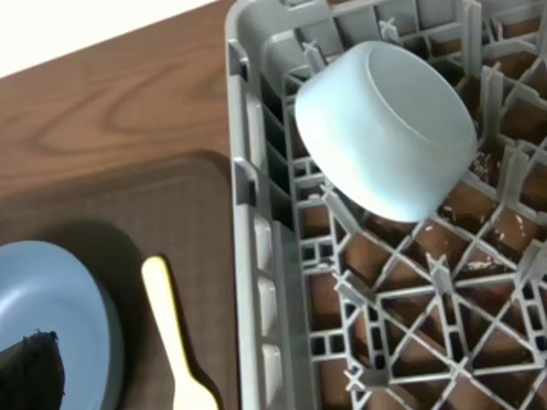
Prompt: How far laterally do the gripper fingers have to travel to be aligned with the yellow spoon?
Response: 2.9 inches left

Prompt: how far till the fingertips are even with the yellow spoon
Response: 7.4 inches

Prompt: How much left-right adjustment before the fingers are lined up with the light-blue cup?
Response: 2.0 inches right

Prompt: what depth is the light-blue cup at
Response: 11.0 inches

